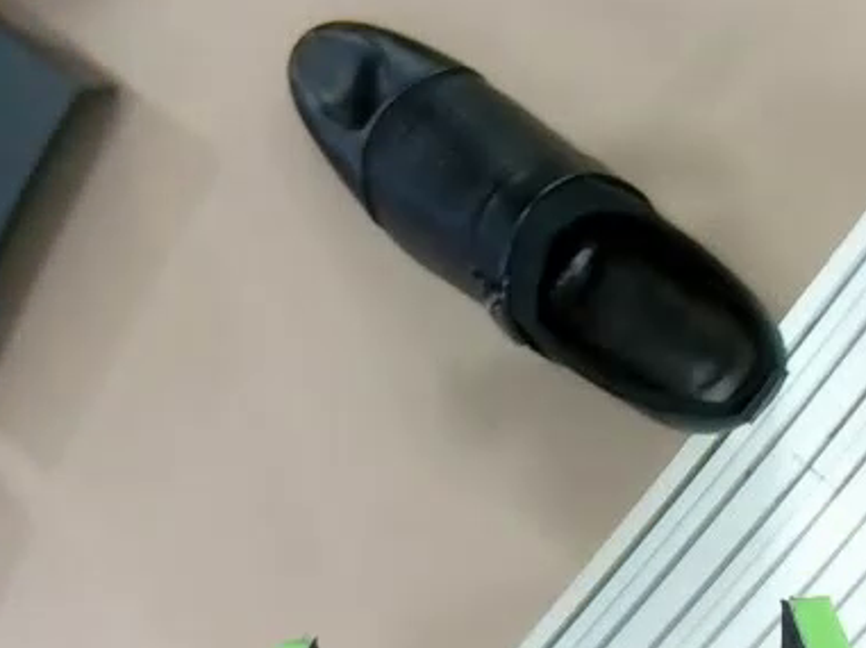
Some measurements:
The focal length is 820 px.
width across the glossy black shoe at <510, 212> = 7.3cm.
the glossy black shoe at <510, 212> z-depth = 31.4cm.
